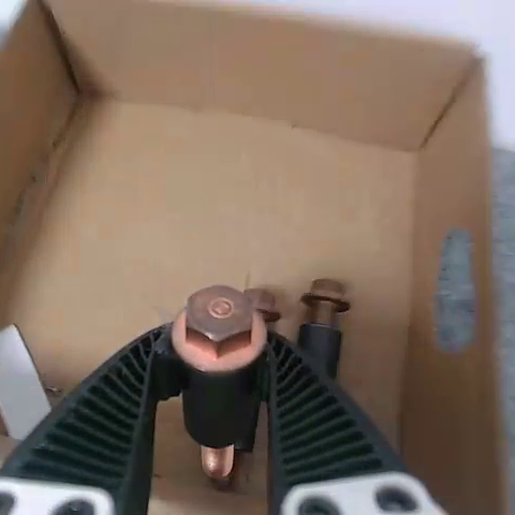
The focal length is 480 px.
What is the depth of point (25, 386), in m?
0.201
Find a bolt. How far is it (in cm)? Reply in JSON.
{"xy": [262, 299], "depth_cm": 20.9}
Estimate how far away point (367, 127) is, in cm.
25.7
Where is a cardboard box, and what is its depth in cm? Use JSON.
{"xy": [145, 152], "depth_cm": 25.8}
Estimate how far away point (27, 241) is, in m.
0.228
